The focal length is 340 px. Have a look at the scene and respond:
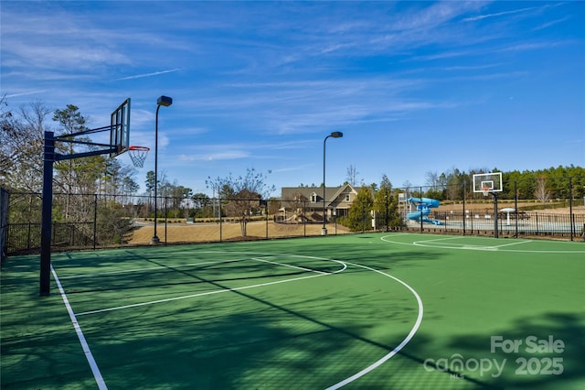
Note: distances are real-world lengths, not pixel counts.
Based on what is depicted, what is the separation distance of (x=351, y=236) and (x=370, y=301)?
1624 cm

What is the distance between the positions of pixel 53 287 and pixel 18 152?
1420 cm

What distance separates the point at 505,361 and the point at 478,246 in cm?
1354

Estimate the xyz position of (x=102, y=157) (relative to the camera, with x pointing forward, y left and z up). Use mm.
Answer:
(26781, 14817, 2963)

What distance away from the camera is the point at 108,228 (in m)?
23.0

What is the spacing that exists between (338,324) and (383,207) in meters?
23.1

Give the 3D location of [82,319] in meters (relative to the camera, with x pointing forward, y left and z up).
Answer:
(5.70, 3.49, -2.08)

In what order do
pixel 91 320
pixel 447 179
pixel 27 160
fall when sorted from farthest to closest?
pixel 447 179 > pixel 27 160 > pixel 91 320

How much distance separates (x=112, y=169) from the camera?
28188 mm

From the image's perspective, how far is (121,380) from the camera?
361cm

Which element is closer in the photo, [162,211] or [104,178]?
[104,178]

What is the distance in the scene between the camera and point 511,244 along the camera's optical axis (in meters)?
16.7

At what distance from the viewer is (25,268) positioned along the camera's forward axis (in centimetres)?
1082

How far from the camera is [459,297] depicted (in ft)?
22.8

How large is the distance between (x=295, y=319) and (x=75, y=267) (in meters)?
8.94

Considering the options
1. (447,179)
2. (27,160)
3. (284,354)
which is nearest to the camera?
(284,354)

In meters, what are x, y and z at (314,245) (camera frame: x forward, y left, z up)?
(17.72, -1.16, -2.62)

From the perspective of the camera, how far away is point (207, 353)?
4.30m

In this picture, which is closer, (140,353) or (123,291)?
(140,353)

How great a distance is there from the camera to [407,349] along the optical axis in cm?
439

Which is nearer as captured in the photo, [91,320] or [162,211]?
[91,320]

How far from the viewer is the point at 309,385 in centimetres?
349

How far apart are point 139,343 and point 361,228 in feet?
84.5
